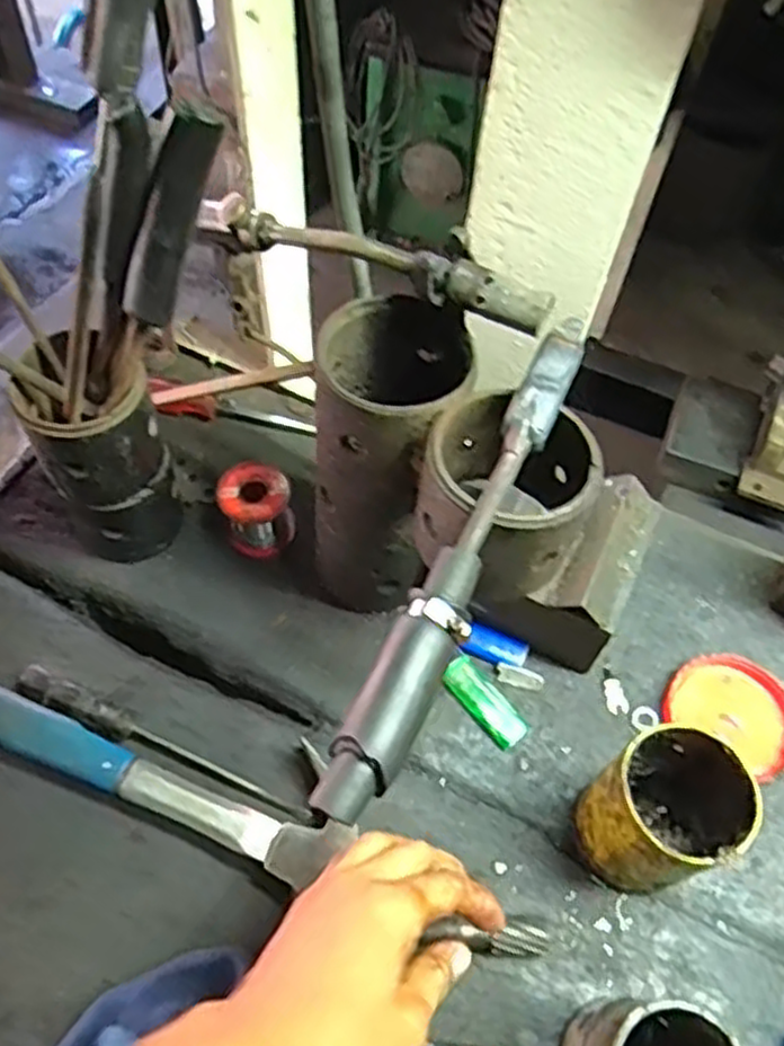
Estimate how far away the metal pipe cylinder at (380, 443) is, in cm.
53.9
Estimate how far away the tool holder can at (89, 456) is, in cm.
56.2
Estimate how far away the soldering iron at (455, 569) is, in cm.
37.8
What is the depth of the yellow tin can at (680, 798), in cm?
49.3
